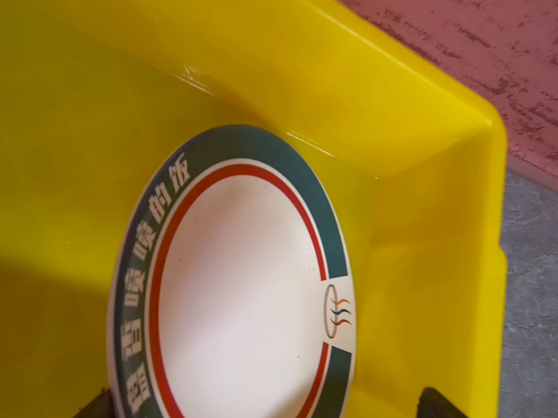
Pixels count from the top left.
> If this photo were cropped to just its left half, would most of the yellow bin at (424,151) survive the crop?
no
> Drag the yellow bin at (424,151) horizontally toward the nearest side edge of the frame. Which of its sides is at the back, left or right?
left
